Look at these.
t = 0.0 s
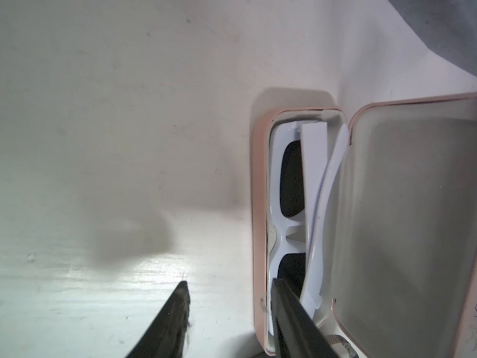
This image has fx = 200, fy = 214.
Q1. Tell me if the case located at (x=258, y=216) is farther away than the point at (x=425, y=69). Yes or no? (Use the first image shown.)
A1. no

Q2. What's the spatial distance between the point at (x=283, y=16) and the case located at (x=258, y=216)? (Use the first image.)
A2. The Euclidean distance from the point at (x=283, y=16) to the case located at (x=258, y=216) measures 10.9cm.

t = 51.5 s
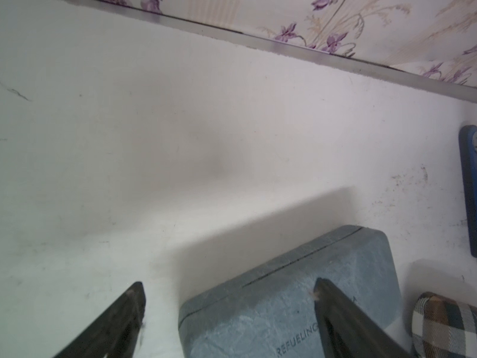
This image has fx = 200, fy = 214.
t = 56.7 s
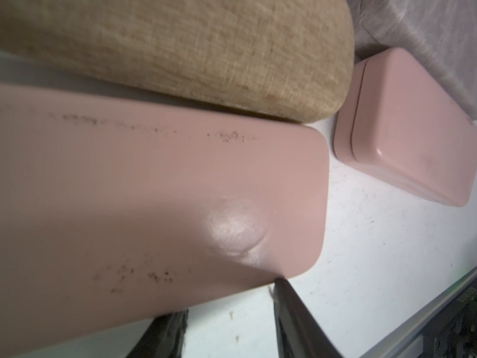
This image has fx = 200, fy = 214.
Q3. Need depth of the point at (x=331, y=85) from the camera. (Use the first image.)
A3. The camera sees the point at (x=331, y=85) at a depth of 13.5cm.

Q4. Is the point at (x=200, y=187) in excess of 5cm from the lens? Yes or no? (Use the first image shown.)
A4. yes

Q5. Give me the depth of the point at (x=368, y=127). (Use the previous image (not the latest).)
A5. The point at (x=368, y=127) lies at roughly 21.3cm from the camera.

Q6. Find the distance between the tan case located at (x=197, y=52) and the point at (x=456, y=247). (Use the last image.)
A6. distance from the tan case located at (x=197, y=52) to the point at (x=456, y=247) is roughly 36.5cm

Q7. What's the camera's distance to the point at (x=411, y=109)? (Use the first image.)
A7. The z-distance from the camera to the point at (x=411, y=109) is 11.8cm.

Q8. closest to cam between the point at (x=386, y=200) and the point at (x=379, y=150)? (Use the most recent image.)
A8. Between the point at (x=386, y=200) and the point at (x=379, y=150), the one more in the foreground is the point at (x=379, y=150).

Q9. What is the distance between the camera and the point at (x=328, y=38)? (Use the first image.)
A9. From where the picture was taken, the point at (x=328, y=38) is about 12.7cm away.

